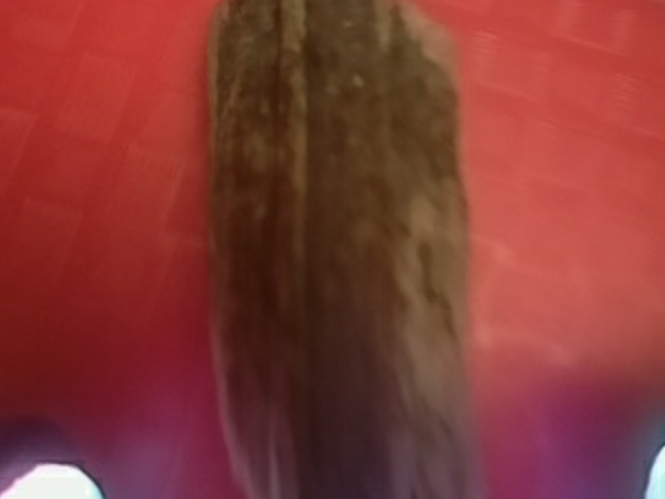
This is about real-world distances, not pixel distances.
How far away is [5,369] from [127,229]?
1.9cm

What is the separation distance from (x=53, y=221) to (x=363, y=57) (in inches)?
1.50

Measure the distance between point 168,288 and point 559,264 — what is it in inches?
1.71

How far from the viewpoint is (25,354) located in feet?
0.252

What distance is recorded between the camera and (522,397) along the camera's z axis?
0.258ft

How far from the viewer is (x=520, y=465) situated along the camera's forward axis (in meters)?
0.078

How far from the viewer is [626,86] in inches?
3.31

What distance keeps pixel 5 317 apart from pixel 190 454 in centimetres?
2.5

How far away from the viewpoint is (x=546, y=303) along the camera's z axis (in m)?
0.080

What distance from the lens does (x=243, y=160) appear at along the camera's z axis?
72 mm

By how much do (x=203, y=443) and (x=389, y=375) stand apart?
21mm

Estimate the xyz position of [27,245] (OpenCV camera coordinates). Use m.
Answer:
(-0.033, 0.000, 0.078)

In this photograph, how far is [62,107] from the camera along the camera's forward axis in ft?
0.265

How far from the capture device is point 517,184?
8.2 cm

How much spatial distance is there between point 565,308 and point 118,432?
0.164ft

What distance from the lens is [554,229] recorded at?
0.266ft

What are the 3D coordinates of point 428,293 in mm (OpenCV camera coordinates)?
(10, 4, 72)

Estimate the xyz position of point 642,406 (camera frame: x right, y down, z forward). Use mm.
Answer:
(34, 17, 79)
